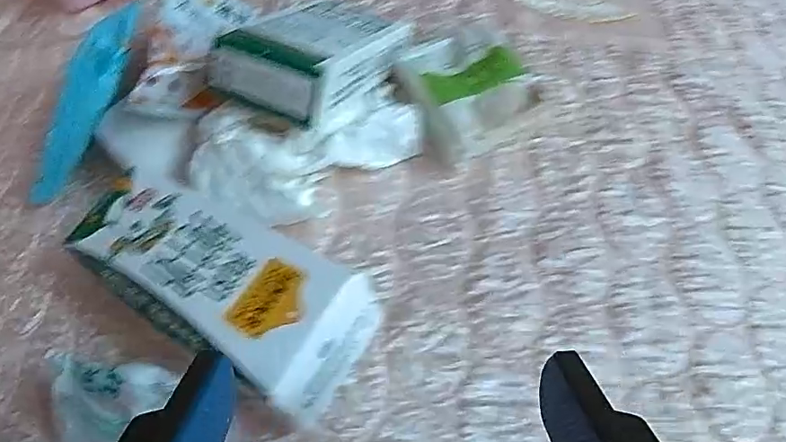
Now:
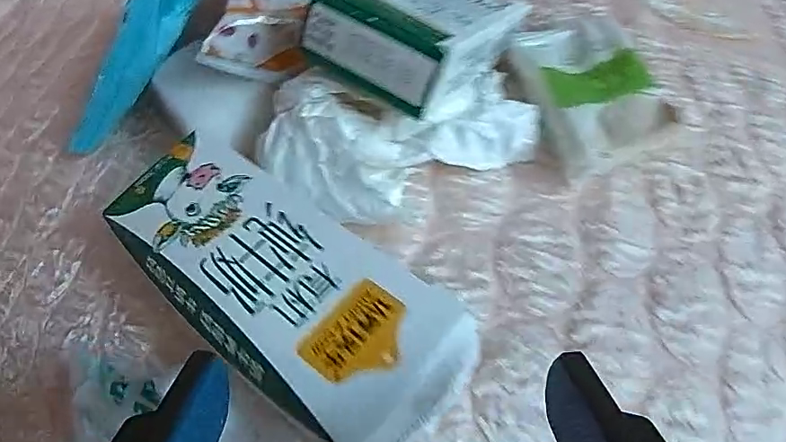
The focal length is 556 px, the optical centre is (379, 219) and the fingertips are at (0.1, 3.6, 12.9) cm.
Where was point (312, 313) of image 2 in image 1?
[234, 289]
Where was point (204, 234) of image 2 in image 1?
[146, 243]
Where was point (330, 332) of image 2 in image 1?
[248, 302]
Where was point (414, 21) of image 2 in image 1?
[297, 49]
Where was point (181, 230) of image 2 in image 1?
[128, 244]
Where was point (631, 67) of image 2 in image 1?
[502, 62]
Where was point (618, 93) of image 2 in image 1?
[489, 85]
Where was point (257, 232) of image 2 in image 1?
[188, 235]
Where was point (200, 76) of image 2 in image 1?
[133, 122]
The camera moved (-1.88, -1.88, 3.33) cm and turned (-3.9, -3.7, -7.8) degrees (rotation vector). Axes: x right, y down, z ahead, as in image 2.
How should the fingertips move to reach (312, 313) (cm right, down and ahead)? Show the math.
Match in image 1: (234, 289)
Lens distortion: small
Without the rotation = (234, 289) rotated by (3.9, 3.7, 7.8) degrees = (267, 233)
Shift in y = 233 - 313 = -80 px
Pixels from centre = 233 - 219 = 14 px
Depth = (focal length * move down - pixels from centre * move ahead) / shift = (556 * (-1.88) - 14 * 3.33) / (-80) = (-1045.28 - 46.62) / (-80) = -1091.9 / (-80) = 13.6 cm
Right of the camera = (x - centre x) * depth / focal length = (312 - 379) * 13.6 / 556 = -1.6 cm
Down from the camera = (y - centre y) * depth / focal length = (313 - 219) * 13.6 / 556 = 2.3 cm
From the fingertips = (right, down, depth) - fingertips = (-1.6, 2.3, 13.6) - (0.1, 3.6, 12.9) = (-1.7, -1.3, 0.7) cm
Between the fingers? maybe
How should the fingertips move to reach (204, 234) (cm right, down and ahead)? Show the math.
Match in image 1: (146, 243)
Lens distortion: small
Without the rotation = (146, 243) rotated by (3.9, 3.7, 7.8) degrees = (188, 176)
Shift in y = 176 - 234 = -58 px
Pixels from centre = 176 - 219 = -43 px
Depth = (focal length * move down - pixels from centre * move ahead) / shift = (556 * (-1.88) - (-43) * 3.33) / (-58) = (-1045.28 - (-143.19)) / (-58) = -902.09 / (-58) = 15.6 cm
Right of the camera ≈ -5.1 cm
Down from the camera ≈ 0.4 cm
From the fingertips = (right, down, depth) - fingertips = (-5.1, 0.4, 15.6) - (0.1, 3.6, 12.9) = (-5.2, -3.2, 2.7) cm
Between the fingers? no
